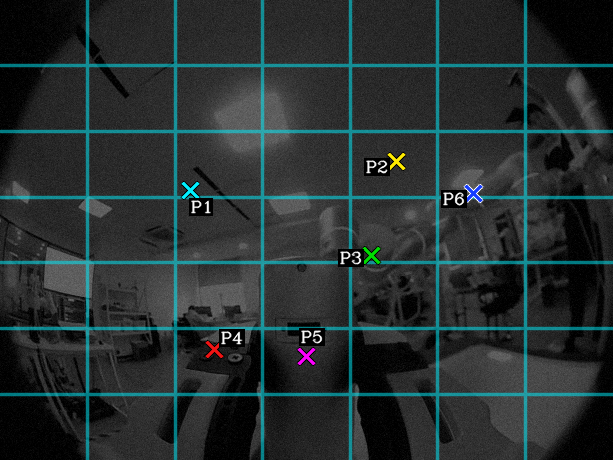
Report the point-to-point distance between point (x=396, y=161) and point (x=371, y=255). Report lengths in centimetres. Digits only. 267.2
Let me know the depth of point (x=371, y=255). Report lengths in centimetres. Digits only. 53.7
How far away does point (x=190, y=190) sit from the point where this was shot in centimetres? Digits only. 242.3
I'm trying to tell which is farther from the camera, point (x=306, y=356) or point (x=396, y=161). point (x=396, y=161)
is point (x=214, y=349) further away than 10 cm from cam no
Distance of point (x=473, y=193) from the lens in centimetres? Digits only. 49.7
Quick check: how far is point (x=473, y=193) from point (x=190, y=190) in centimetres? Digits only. 298.6
